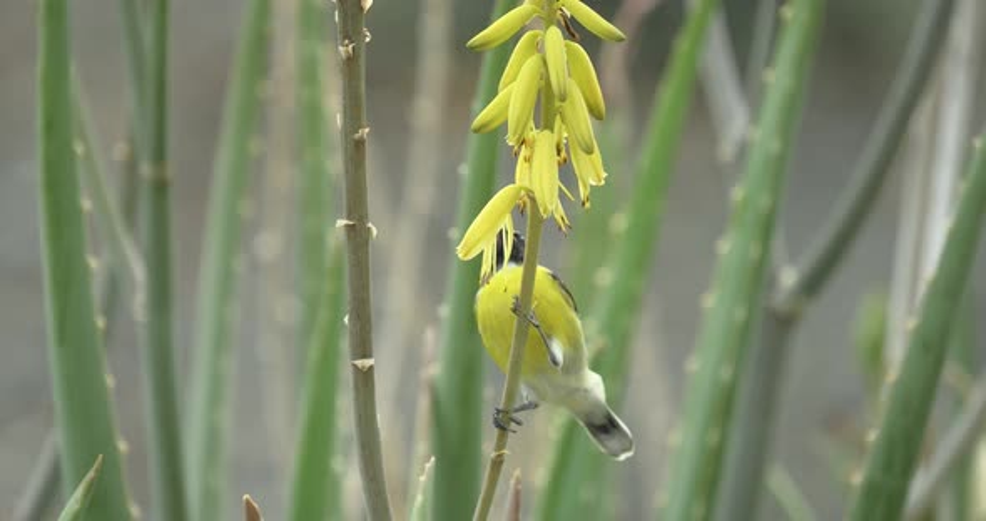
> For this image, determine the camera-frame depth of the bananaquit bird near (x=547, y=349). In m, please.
0.821
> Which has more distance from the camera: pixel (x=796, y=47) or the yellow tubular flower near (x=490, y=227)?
pixel (x=796, y=47)
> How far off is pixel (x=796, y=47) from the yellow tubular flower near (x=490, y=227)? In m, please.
0.453
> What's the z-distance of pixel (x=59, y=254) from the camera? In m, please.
0.846
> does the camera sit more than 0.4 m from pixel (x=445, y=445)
yep
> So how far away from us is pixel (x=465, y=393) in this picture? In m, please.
0.931
